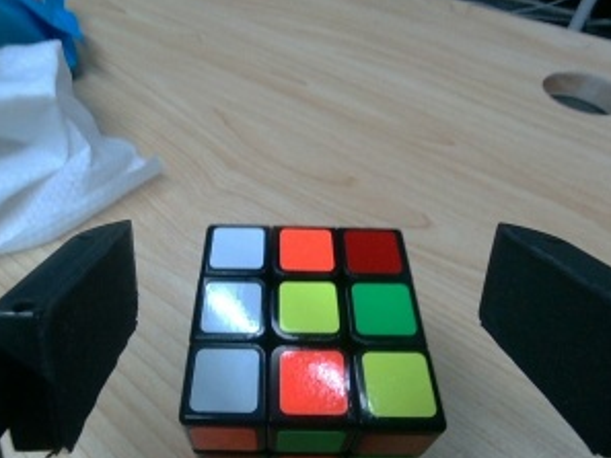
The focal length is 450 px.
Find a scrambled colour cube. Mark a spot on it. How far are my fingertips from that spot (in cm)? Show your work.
Where the fingertips would meet: at (300, 253), depth ≈ 11.2 cm
Scrambled colour cube: at (307, 311), depth ≈ 9.1 cm
Forward = object depth - fingertip depth = 9.1 - 11.2 = -2.1 cm
Right of the fingertips ≈ 0.0 cm
Down from the fingertips ≈ 1.0 cm
Distance = √(forward² + right² + down²) = √((-2.1)² + 0.0² + 1.0²) = 2.3 cm
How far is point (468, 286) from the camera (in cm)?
18.0
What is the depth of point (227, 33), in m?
0.332
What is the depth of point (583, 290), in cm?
6.9
